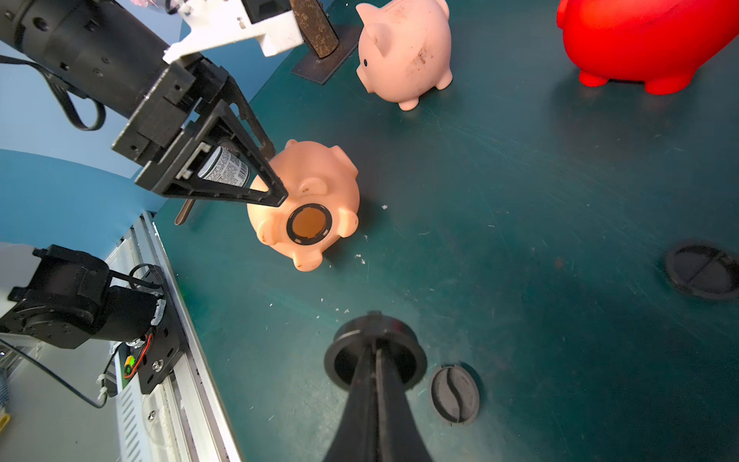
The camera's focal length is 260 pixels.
Query: Tell me the distance from the camera to the glossy red plastic piggy bank at x=639, y=39.
Result: Roughly 19.5 cm
Query: Could you check if the spot at pixel x=152, y=397 is closer to the camera than 22 cm?
Result: No
Query: What's the distance to the spot at pixel x=666, y=196 from the camera position?
Result: Roughly 19.1 cm
